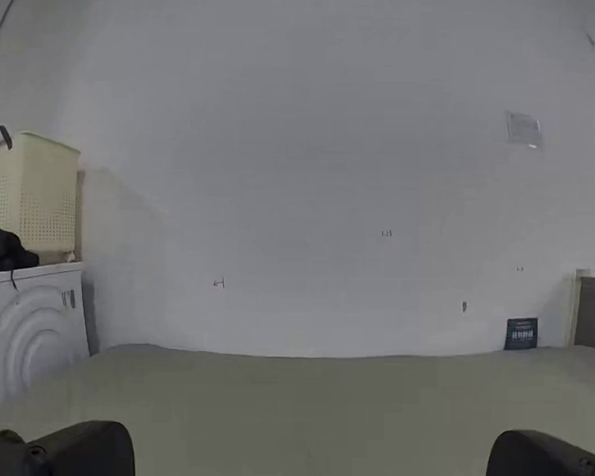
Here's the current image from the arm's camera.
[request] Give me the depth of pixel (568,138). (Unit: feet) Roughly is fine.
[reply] approx. 4ft
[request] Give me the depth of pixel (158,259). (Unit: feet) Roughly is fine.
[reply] approx. 4ft
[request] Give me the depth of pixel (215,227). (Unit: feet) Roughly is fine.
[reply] approx. 4ft
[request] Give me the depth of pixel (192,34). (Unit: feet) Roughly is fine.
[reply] approx. 4ft
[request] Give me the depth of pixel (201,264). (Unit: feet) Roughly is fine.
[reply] approx. 4ft
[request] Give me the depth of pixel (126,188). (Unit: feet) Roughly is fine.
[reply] approx. 4ft
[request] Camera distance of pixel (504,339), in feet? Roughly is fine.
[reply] approx. 4ft
